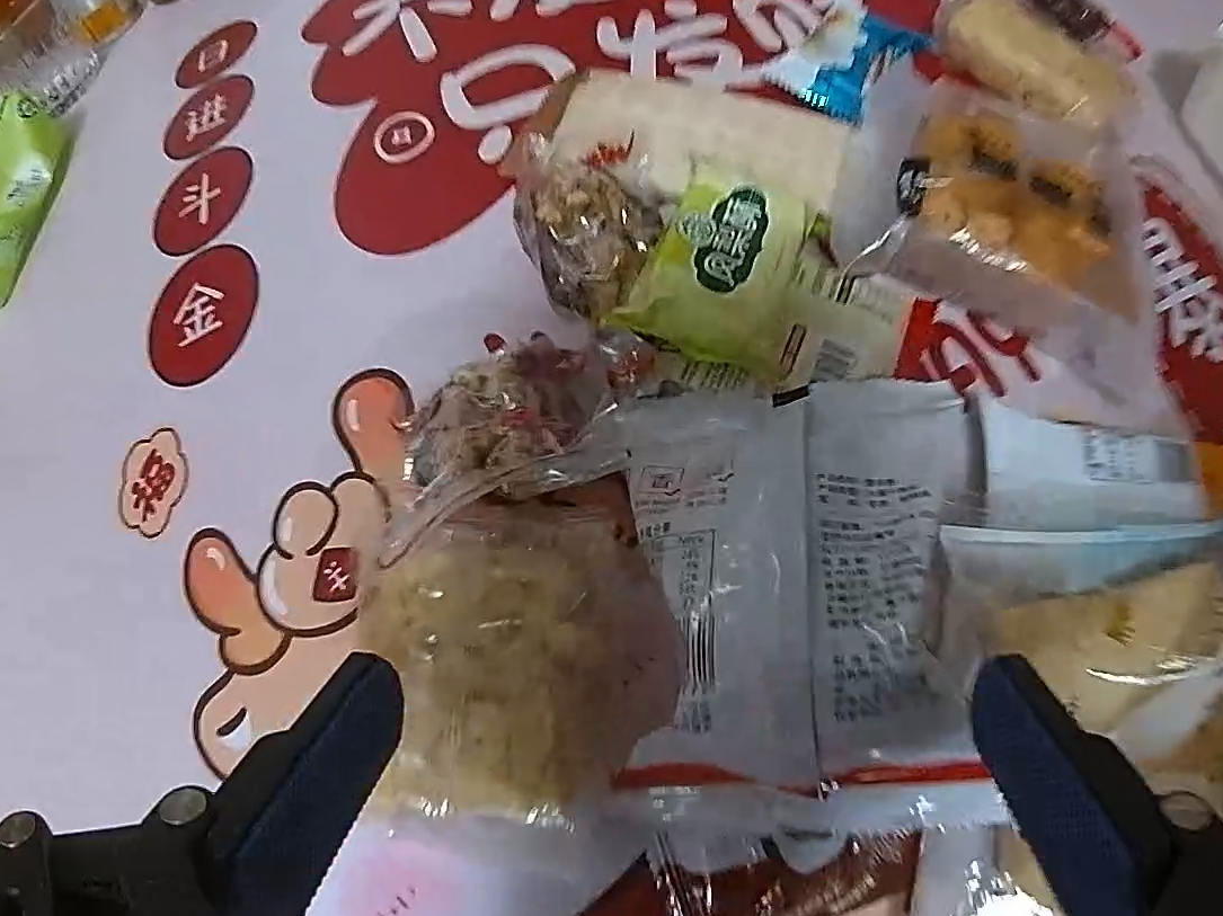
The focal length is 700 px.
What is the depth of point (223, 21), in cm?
28.7
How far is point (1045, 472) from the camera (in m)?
0.181
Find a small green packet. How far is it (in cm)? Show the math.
Position in the image: (712, 294)
Opposite edges: (655, 247), (789, 295)
Apparent size = √((789 - 655)² + (295 - 247)²) = 142 px
True size ≈ 3.8 cm
Depth = focal length · true size / apparent size = 700 · 3.8 / 142 = 18.7 cm
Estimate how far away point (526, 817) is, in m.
0.139
